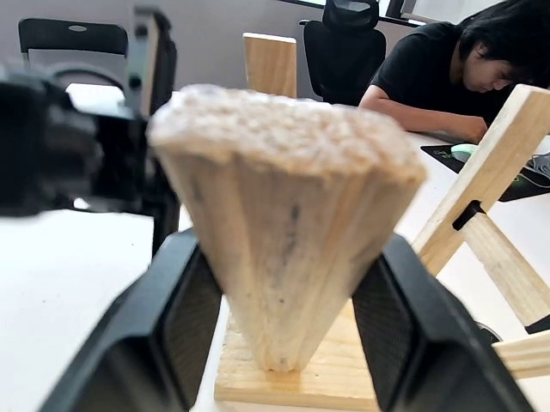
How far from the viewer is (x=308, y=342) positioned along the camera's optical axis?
0.381 feet

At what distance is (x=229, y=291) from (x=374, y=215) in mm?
47

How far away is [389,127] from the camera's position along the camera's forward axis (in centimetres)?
6.0

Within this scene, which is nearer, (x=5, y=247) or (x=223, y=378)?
(x=223, y=378)

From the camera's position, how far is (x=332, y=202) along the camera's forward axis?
0.179 feet

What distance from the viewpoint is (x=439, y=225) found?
195mm

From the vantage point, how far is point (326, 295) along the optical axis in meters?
0.077

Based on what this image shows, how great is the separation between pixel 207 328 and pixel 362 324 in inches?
1.69

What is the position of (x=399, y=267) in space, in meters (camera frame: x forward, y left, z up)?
(0.062, -0.029, -0.012)

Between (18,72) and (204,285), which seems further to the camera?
(18,72)

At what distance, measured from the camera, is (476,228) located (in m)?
0.179

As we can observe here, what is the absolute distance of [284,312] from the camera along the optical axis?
8.6 cm

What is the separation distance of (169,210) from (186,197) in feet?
0.379

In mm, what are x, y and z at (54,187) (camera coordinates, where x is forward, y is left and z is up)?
(121, 104, 15)

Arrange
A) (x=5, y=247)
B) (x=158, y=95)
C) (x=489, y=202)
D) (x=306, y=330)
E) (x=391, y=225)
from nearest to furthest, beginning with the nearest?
1. (x=391, y=225)
2. (x=306, y=330)
3. (x=158, y=95)
4. (x=489, y=202)
5. (x=5, y=247)

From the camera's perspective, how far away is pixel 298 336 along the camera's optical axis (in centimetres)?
10.7

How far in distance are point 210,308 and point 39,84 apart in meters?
0.120

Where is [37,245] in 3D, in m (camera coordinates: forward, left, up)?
(0.268, 0.249, -0.027)

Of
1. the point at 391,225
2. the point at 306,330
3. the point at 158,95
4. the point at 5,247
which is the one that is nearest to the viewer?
the point at 391,225

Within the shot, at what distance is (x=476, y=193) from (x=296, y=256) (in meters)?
0.178

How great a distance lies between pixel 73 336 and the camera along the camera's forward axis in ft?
0.688

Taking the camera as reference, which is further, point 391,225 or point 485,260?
point 485,260

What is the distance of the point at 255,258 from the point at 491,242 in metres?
0.179
